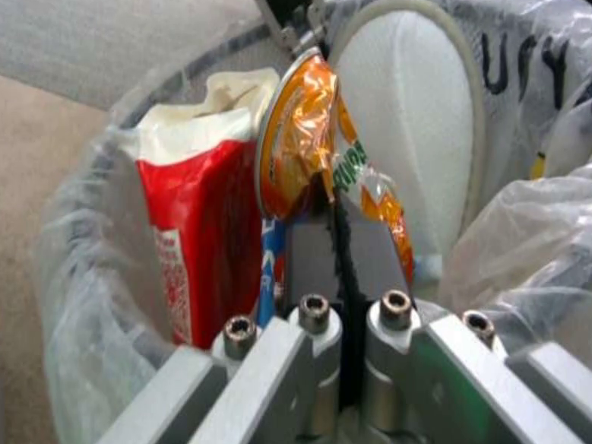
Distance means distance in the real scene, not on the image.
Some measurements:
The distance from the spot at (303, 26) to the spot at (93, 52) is 114.7 centimeters.
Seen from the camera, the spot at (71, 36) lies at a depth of 118.2 centimeters.
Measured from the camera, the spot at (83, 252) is 14.0 centimeters away.
